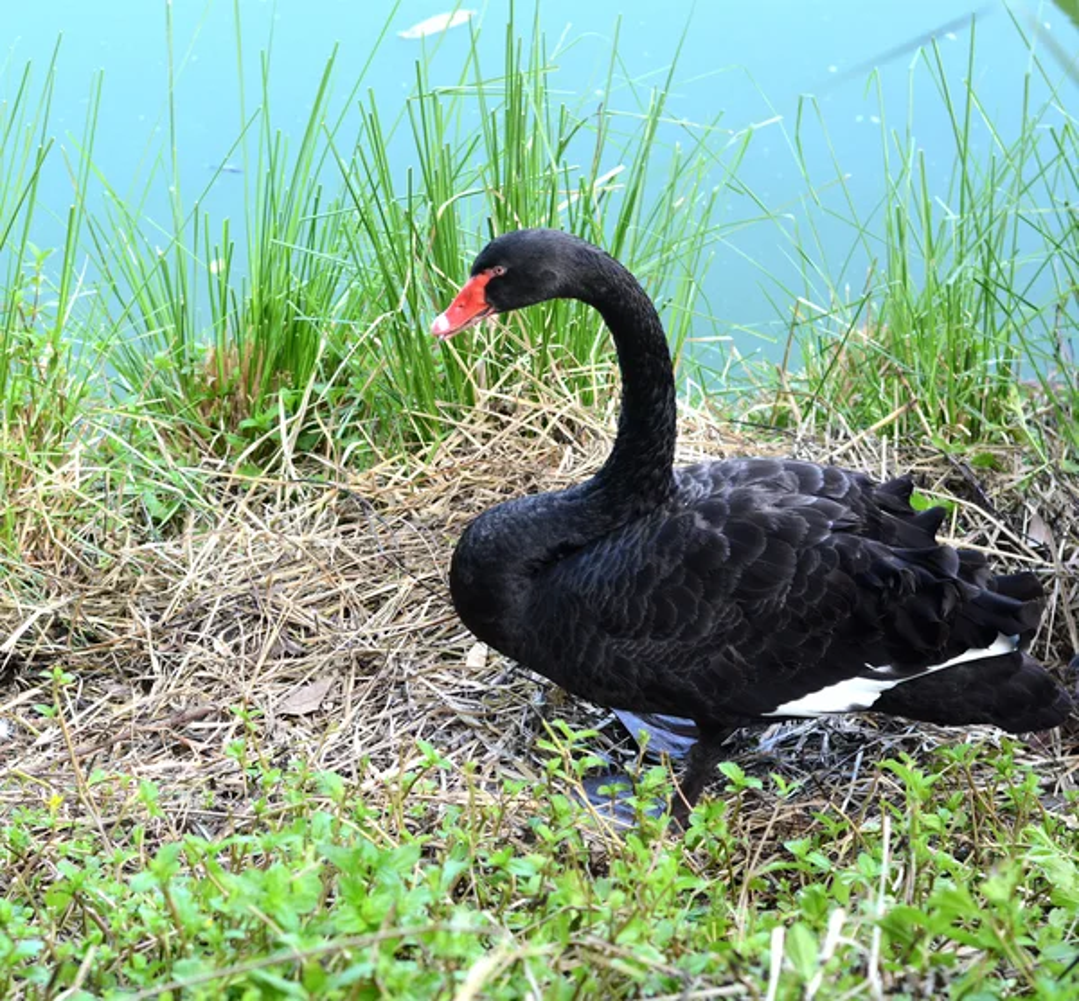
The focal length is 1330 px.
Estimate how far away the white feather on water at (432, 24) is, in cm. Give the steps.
Edges: (398, 36), (475, 13)
Physical size ~ 31.4 cm
Size in the image = sqrt((475 - 398)**2 + (36 - 13)**2) = 80 px
Depth = focal length * physical size / size in the image = 1330 * 31.4 / 80 = 522.0 cm
